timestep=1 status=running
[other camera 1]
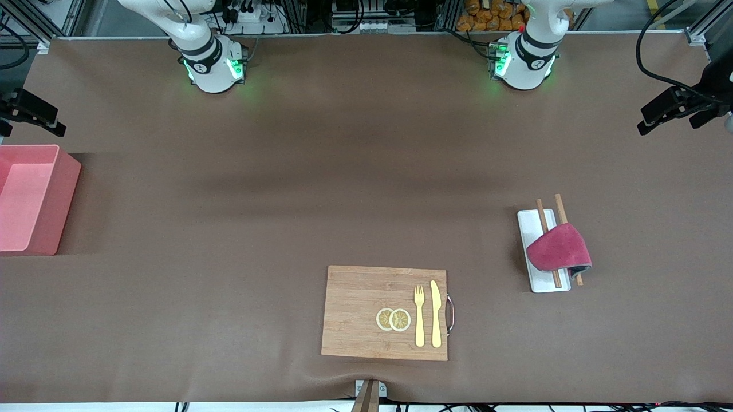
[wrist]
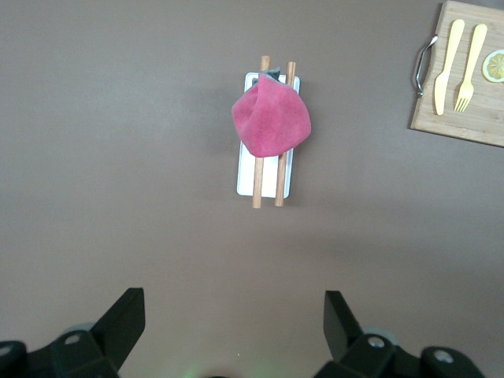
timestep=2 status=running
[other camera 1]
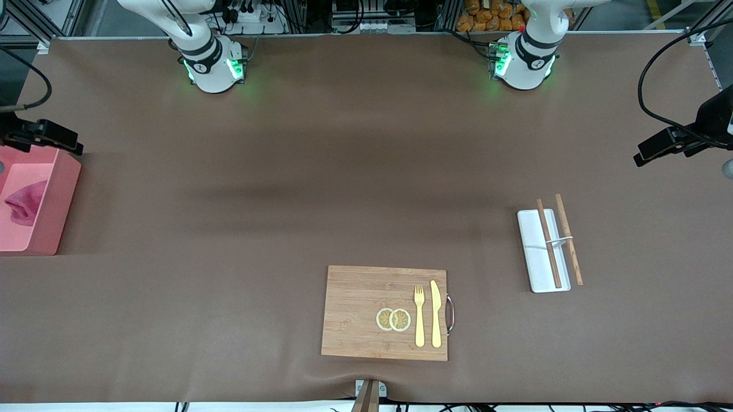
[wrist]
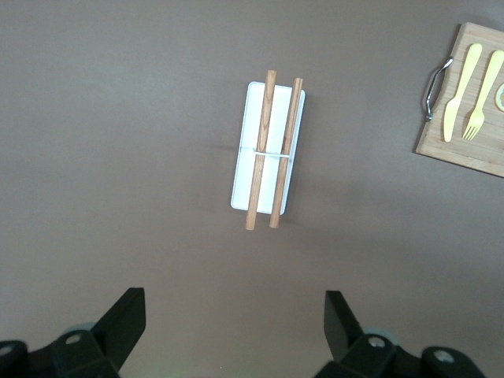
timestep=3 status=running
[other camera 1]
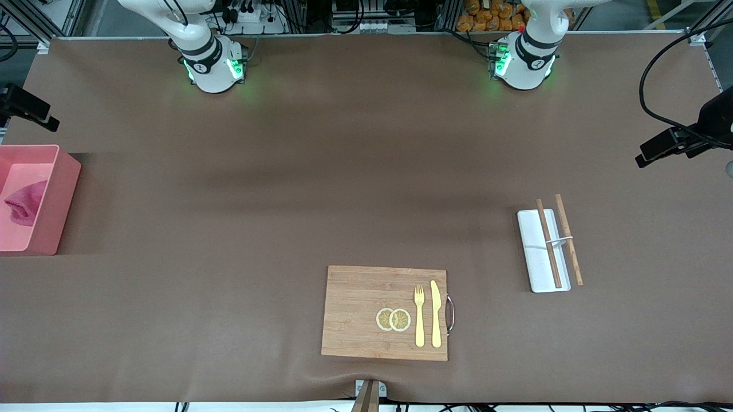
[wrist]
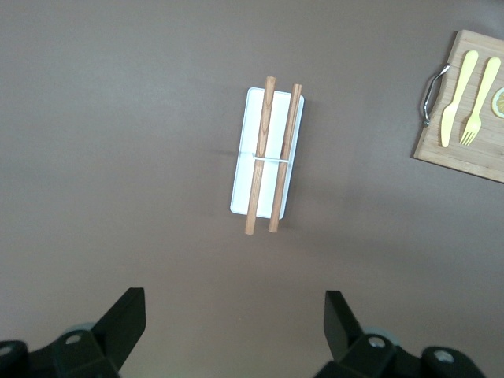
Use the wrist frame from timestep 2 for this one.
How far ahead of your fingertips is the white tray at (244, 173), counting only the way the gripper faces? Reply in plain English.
Approx. 42.2 cm.

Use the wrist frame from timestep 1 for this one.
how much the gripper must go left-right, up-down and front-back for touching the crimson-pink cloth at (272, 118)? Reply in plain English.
3.6 cm to the right, 14.6 cm up and 30.3 cm forward in the hand's frame.

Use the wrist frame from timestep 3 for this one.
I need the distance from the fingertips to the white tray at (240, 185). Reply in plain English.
roughly 42.9 cm

